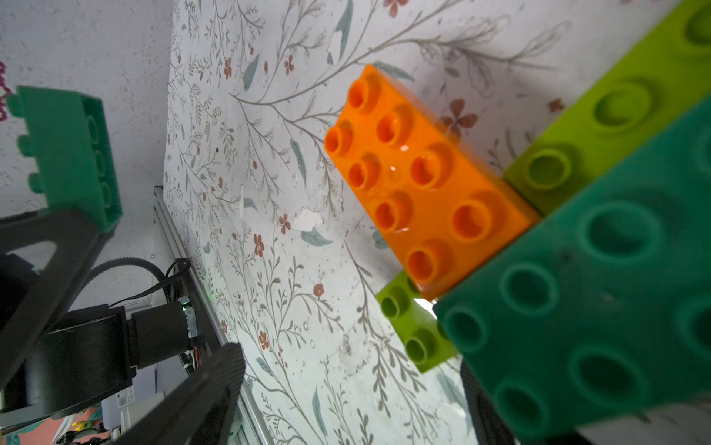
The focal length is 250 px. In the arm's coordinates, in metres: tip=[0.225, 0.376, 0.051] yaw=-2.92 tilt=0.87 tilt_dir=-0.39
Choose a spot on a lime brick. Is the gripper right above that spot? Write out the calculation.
Lime brick: at (415, 327)
Going straight down, the gripper lands at: (403, 331)
Gap right in the picture ≈ 0.017 m
Gap up in the picture ≈ 0.013 m
Picture right, in the arm's axes = (cos(yaw), sin(yaw)) = (cos(-2.92), sin(-2.92)) = (-0.976, -0.220)
Picture up, in the arm's axes = (-sin(yaw), cos(yaw)) = (0.220, -0.976)
Move = gap right × picture right + gap up × picture up = 0.017 × (-0.976, -0.220) + 0.013 × (0.220, -0.976) = (-0.014, -0.016) m
New position = tip + move = (0.225, 0.376) + (-0.014, -0.016) = (0.211, 0.360) m
Length of the move = √((-0.014)² + (-0.016)²) = 0.021 m
Lined up (within 0.02 m)? 0.021 ≥ 0.02, so no
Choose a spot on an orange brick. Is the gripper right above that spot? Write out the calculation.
Orange brick: at (419, 181)
Going straight down, the gripper lands at: (403, 331)
Gap right in the picture ≈ 0.030 m
Gap up in the picture ≈ 0.061 m
Picture right, in the arm's axes = (cos(yaw), sin(yaw)) = (cos(-2.92), sin(-2.92)) = (-0.976, -0.220)
Picture up, in the arm's axes = (-sin(yaw), cos(yaw)) = (0.220, -0.976)
Move = gap right × picture right + gap up × picture up = 0.030 × (-0.976, -0.220) + 0.061 × (0.220, -0.976) = (-0.016, -0.066) m
New position = tip + move = (0.225, 0.376) + (-0.016, -0.066) = (0.209, 0.310) m
Length of the move = √((-0.016)² + (-0.066)²) = 0.068 m
Lined up (within 0.02 m)? 0.068 ≥ 0.02, so no
